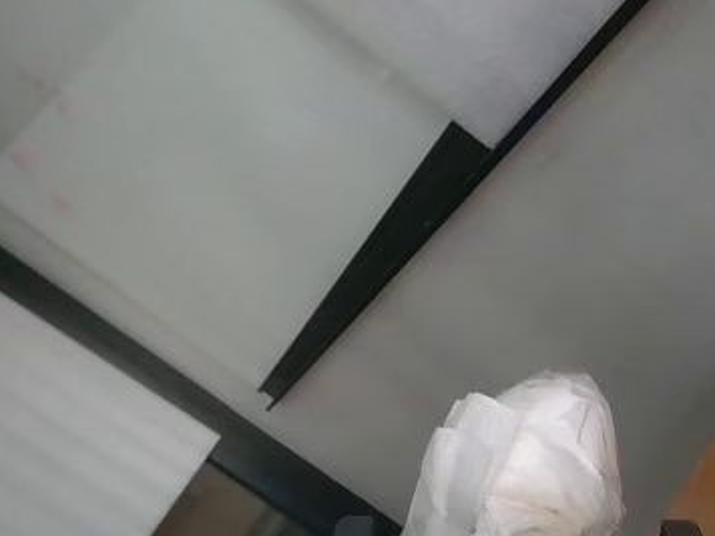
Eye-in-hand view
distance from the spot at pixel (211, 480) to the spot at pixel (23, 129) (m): 1.6
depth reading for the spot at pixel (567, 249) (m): 0.8
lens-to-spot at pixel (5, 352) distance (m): 2.2
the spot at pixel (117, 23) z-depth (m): 1.0
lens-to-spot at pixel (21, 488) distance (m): 2.1
